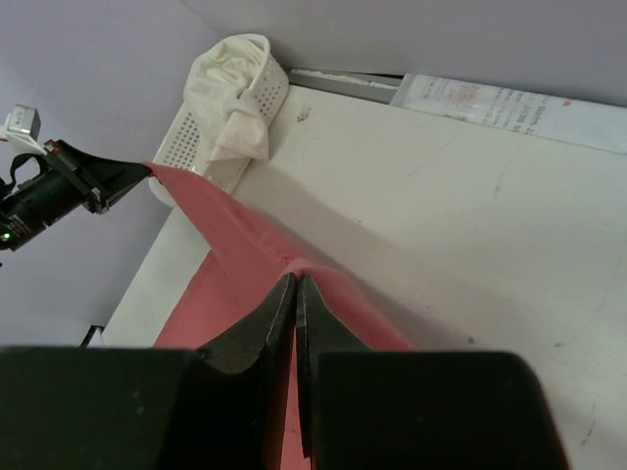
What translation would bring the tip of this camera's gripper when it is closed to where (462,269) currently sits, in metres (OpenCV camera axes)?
(0.164, 0.014, 0.254)

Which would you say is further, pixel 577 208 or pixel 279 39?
pixel 279 39

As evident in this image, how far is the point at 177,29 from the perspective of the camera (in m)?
0.775

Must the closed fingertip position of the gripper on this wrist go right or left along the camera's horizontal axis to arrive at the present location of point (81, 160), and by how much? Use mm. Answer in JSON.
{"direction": "left", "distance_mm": 309}

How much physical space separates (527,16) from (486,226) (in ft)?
0.643

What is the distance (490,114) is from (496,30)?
104mm

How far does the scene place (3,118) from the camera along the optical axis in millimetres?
676

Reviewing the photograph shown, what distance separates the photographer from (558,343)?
32.7 centimetres

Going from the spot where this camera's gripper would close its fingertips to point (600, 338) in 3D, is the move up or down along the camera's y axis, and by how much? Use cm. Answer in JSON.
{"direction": "down", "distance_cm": 6.3}

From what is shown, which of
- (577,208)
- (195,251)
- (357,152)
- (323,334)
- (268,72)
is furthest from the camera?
(195,251)

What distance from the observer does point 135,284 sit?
87.9 centimetres

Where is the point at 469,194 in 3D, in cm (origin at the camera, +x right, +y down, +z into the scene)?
(17.4, -5.2, 42.7)

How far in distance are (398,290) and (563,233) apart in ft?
0.572

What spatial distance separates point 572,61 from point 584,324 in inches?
9.55

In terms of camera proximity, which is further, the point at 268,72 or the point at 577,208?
the point at 268,72

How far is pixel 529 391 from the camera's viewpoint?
3.3cm

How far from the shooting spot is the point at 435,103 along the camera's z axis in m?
0.516

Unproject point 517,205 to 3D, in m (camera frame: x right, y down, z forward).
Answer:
(0.208, -0.037, 0.389)

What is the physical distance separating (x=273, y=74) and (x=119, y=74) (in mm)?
322

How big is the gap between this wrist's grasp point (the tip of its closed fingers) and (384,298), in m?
0.319

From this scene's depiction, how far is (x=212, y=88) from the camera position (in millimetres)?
757

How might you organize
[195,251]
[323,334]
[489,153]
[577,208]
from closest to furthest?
[323,334]
[577,208]
[489,153]
[195,251]

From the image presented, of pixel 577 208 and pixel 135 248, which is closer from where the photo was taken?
pixel 577 208

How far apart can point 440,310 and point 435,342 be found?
3.3 centimetres

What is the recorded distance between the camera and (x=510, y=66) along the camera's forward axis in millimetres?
413

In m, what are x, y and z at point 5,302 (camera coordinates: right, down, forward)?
(-0.649, 0.129, 0.798)

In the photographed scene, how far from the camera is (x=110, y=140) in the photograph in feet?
2.590
